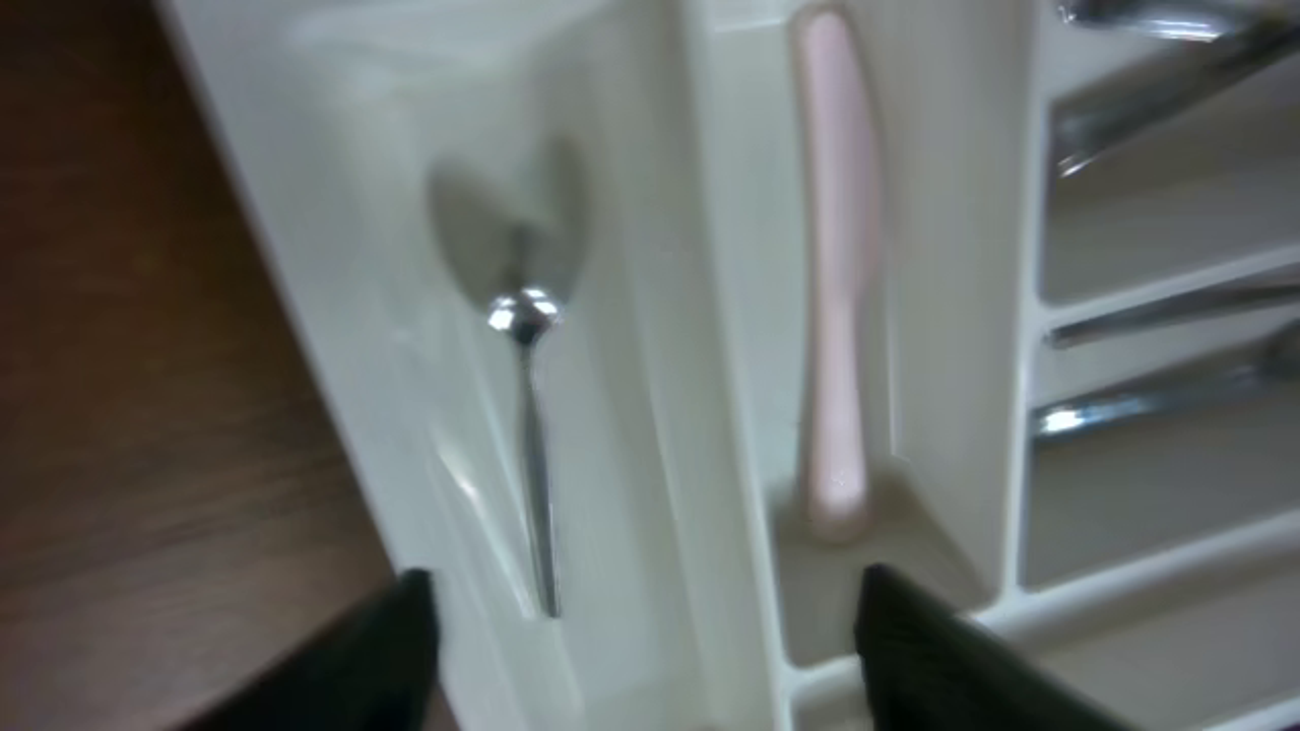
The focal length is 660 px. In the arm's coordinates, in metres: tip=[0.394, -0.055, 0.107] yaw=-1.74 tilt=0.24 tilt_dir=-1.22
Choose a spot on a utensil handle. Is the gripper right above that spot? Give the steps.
Utensil handle: pixel (535, 435)
Where the gripper would land: (570, 355)
Gap right in the picture ≈ -0.012 m
Gap up in the picture ≈ -0.026 m
Picture right, in the arm's axes = (cos(yaw), sin(yaw)) = (cos(-1.74), sin(-1.74)) = (-0.168, -0.986)
Picture up, in the arm's axes = (-sin(yaw), cos(yaw)) = (0.986, -0.168)
Move = gap right × picture right + gap up × picture up = -0.012 × (-0.168, -0.986) + (-0.026) × (0.986, -0.168) = (-0.024, 0.016) m
Target = tip + move = (0.394, -0.055) + (-0.024, 0.016) = (0.370, -0.039) m
Distance to move = √((-0.024)² + 0.016²) = 0.029 m
Lined up (within 0.02 m)? 0.029 ≥ 0.02, so no
